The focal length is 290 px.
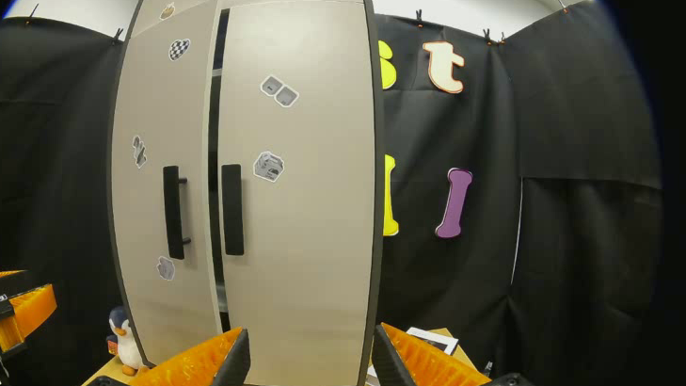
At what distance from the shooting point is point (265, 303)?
40.7cm

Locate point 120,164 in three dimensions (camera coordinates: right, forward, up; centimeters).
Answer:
(-38.8, 38.9, 7.8)

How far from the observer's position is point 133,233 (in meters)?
0.391

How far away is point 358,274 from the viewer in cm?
43.8

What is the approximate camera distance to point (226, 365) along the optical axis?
0.299 feet

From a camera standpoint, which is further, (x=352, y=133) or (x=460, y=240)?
(x=460, y=240)

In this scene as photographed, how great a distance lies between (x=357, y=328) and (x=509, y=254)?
3.226 feet

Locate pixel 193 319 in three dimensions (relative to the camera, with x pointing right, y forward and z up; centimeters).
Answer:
(-25.5, 39.4, -24.2)

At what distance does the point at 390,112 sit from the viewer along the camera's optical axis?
1041 mm

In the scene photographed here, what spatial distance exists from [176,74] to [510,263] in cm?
139.1

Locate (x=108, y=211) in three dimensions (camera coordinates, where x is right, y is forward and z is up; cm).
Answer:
(-42.5, 38.7, -1.8)

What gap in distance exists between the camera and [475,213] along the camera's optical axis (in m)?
1.093

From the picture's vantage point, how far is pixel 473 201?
1093 mm

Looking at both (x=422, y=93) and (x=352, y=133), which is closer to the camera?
(x=352, y=133)

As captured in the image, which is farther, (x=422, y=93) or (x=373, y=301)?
(x=422, y=93)

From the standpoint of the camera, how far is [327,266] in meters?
0.427

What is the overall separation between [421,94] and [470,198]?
51.3 cm

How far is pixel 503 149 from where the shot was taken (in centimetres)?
110.3

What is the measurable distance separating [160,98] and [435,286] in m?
1.163

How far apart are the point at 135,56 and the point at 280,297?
24.20 inches

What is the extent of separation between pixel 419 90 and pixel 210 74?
886mm
